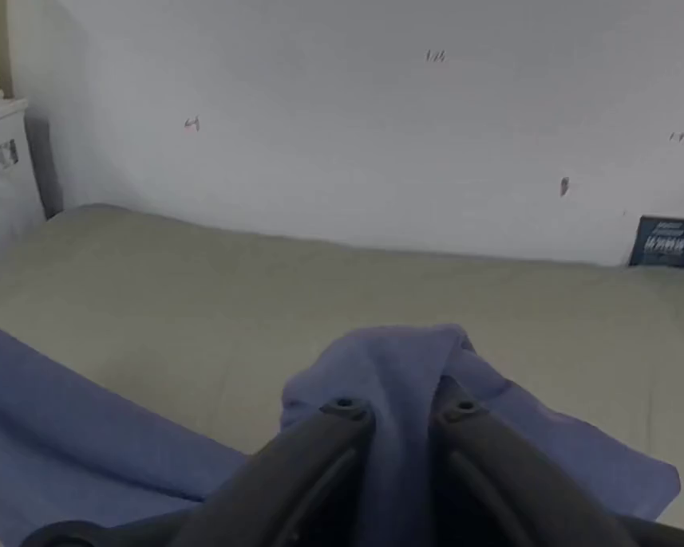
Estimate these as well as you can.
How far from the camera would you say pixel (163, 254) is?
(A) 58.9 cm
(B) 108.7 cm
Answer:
(B)
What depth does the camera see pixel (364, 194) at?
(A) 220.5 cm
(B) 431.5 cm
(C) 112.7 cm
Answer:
(C)
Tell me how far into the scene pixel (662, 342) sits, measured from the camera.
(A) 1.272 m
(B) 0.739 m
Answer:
(B)
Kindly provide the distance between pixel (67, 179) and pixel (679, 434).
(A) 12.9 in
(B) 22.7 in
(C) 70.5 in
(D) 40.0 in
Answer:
(C)
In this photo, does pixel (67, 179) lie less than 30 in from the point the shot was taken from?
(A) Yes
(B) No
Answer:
(B)
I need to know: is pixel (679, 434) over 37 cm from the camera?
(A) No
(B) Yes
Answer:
(B)
